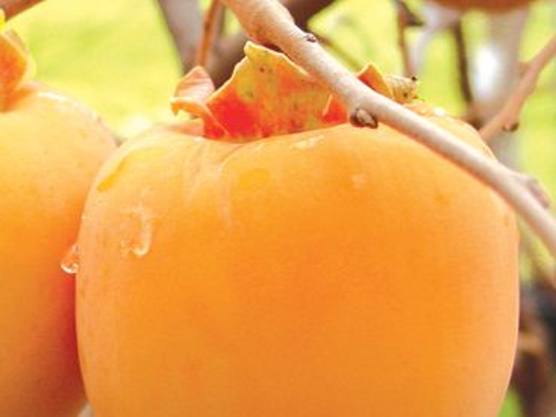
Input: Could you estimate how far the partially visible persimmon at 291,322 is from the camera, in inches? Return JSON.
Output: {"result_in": 11.5}
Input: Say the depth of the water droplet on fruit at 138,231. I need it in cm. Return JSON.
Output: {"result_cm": 30.0}
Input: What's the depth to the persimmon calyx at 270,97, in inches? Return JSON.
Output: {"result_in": 12.2}
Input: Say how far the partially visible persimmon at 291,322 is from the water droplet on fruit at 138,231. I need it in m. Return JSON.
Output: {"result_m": 0.028}
